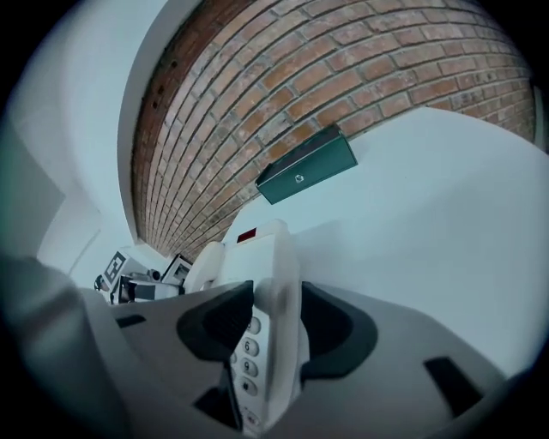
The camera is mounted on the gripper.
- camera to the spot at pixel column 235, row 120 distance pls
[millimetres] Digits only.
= 360
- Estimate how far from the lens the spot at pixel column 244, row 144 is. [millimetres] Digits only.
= 413
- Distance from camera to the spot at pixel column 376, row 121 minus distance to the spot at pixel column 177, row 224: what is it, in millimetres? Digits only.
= -639
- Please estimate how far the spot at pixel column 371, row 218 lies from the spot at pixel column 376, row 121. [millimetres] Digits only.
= 361
